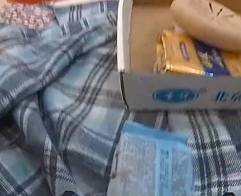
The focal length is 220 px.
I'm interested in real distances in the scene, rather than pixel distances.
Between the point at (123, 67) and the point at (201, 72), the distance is 5 centimeters.
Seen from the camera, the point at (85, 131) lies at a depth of 14 centimeters.
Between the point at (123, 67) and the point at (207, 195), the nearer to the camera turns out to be the point at (207, 195).
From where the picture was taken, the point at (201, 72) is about 14 centimeters away.
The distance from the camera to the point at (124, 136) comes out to 11 centimeters.
